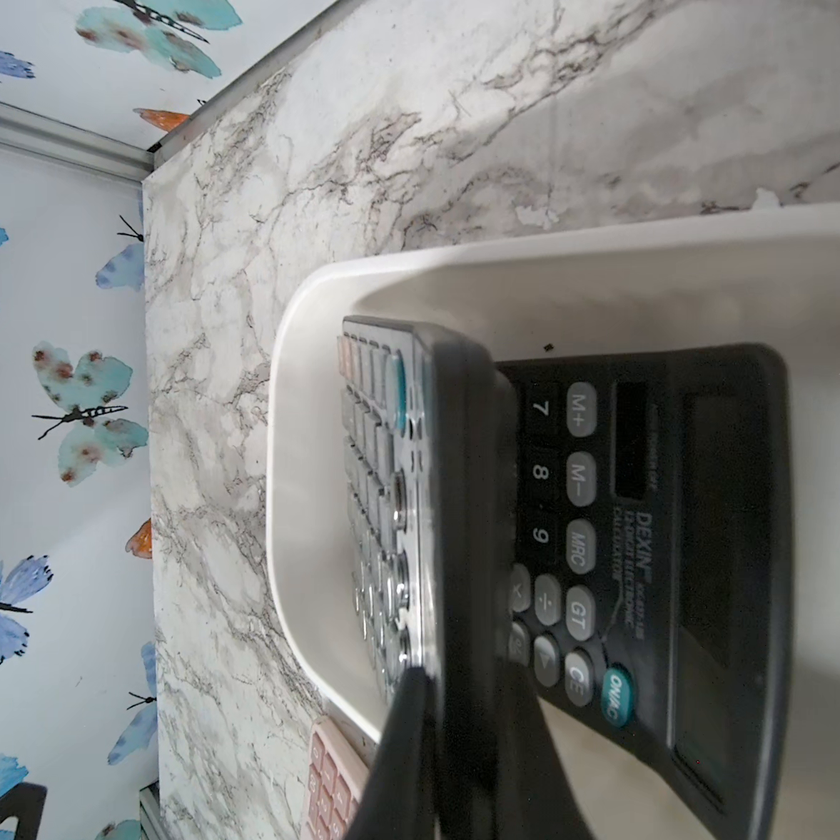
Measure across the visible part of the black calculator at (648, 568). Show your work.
Physical span ≈ 11.2 cm
Opposite edges: (641, 354), (655, 770)
Span in the image = √((655 − 641)² + (770 − 354)²) = 416 px
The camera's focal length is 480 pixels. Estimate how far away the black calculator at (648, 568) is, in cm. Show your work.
Distance from the camera = focal length × physical span / span in the image = 480 × 11.2 / 416 = 12.9 cm
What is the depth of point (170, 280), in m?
0.455
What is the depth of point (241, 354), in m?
0.367
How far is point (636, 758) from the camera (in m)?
0.153
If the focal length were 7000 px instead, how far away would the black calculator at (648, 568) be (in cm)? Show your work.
Distance from the camera = focal length × physical span / span in the image = 7000 × 11.2 / 416 = 188.5 cm
